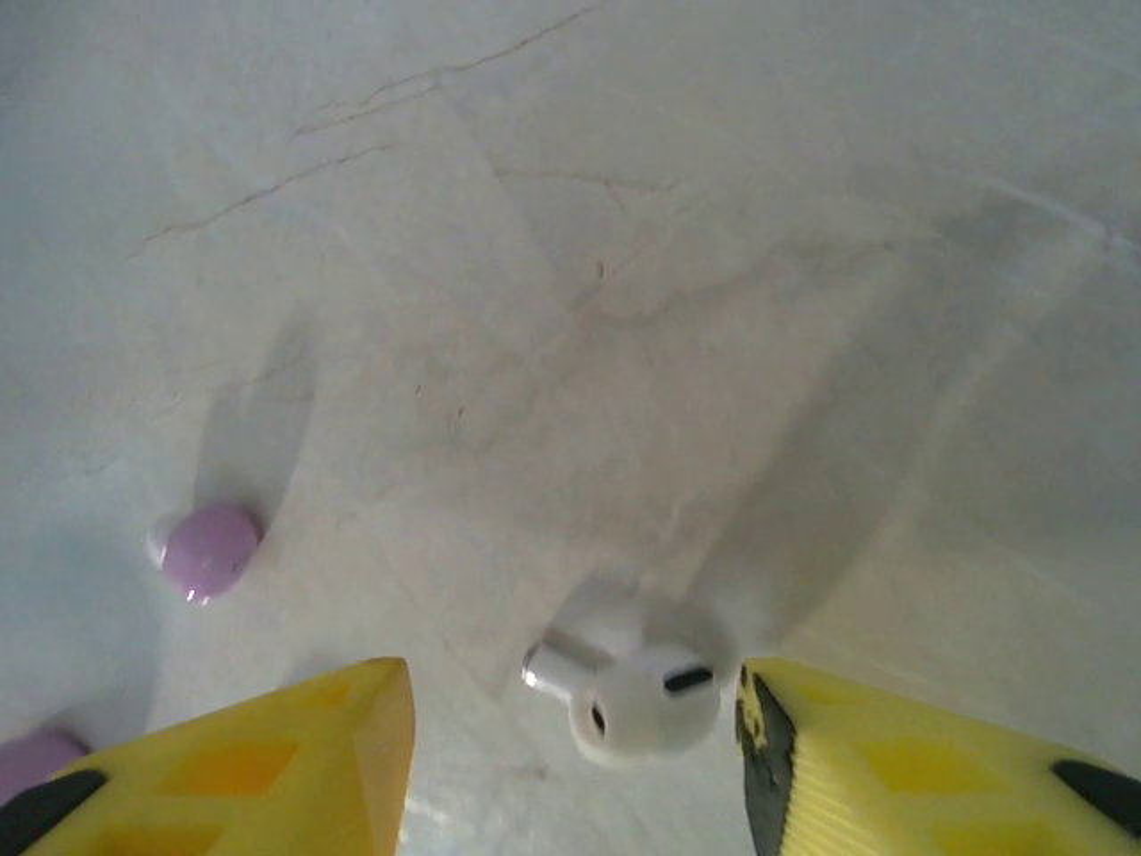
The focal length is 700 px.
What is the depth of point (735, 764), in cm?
10.7
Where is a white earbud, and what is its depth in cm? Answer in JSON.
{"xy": [630, 687], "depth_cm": 9.7}
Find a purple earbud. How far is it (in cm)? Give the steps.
Pixel: (211, 548)
Edges: (167, 576), (244, 510)
Size in the image = √((244 - 167)² + (576 - 510)²) = 101 px
Physical size ≈ 2.0 cm
Depth = focal length · physical size / size in the image = 700 · 2.0 / 101 = 13.9 cm
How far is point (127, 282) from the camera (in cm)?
14.5
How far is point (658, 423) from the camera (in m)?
0.100
